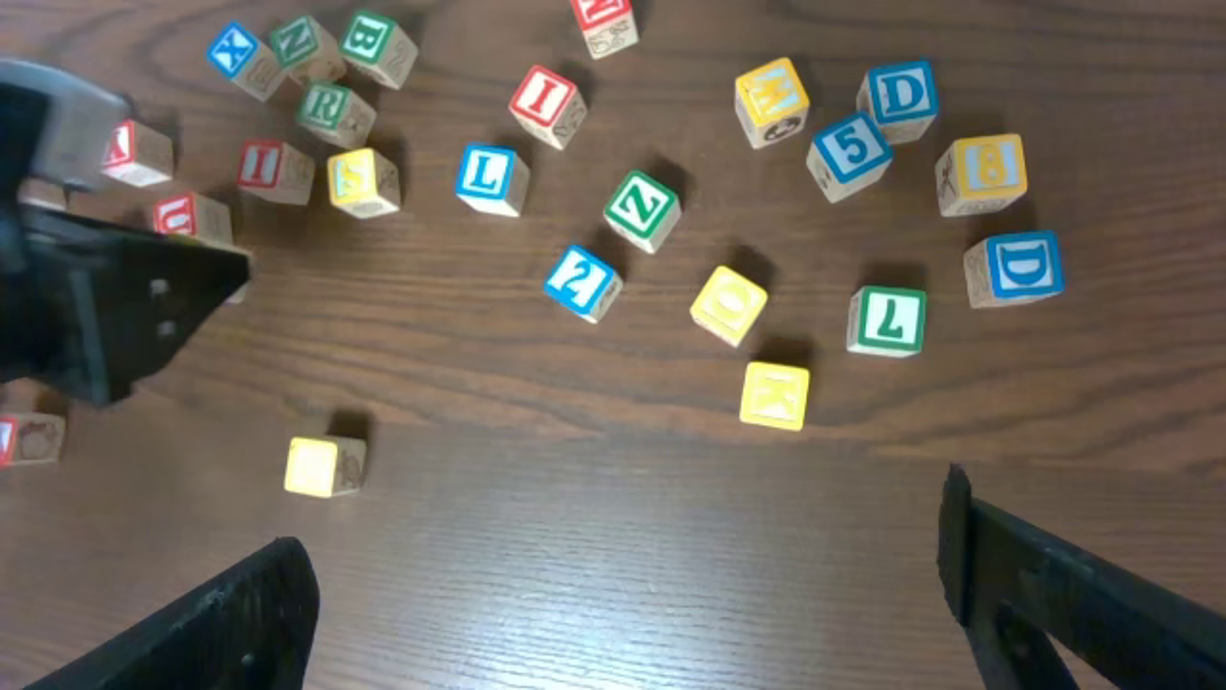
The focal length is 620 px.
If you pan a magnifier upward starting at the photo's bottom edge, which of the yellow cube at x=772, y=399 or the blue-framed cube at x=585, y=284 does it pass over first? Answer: The yellow cube
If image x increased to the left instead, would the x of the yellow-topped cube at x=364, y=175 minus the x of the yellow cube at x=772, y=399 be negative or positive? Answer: Positive
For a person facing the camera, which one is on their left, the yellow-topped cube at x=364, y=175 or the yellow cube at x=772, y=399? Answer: The yellow cube
